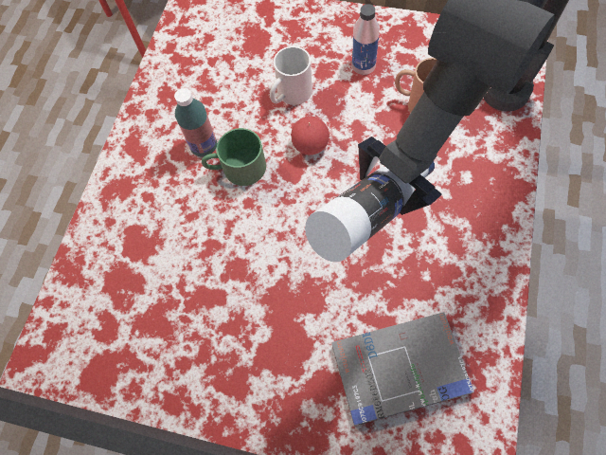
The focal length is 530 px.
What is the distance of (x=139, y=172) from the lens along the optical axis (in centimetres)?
111.1

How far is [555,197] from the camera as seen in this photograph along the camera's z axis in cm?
190.0

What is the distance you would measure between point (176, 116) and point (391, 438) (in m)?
0.69

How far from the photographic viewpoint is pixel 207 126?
1050 mm

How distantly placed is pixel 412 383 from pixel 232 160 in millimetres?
558

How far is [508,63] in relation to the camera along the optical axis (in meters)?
0.46

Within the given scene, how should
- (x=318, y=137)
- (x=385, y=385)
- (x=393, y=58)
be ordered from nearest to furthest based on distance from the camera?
(x=385, y=385), (x=318, y=137), (x=393, y=58)

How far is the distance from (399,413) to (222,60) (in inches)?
32.95

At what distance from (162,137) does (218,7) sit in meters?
0.38

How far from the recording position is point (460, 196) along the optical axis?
104.9cm

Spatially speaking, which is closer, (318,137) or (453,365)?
(453,365)

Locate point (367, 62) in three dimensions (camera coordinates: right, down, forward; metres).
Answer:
(0.139, -0.353, 1.143)

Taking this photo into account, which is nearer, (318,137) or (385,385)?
(385,385)

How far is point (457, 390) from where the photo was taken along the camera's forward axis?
0.89m

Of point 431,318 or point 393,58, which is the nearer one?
point 431,318

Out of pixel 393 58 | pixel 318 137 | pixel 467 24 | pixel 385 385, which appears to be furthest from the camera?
pixel 393 58

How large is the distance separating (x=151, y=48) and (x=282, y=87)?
1.174ft

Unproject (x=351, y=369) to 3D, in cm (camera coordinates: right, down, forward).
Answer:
(8.3, 24.1, 91.2)

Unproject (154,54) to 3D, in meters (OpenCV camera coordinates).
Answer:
(-0.342, -0.399, 1.235)

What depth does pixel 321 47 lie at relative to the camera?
121.6cm

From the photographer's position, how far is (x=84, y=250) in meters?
1.05

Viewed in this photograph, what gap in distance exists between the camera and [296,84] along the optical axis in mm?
1096

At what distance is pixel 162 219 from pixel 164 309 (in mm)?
185
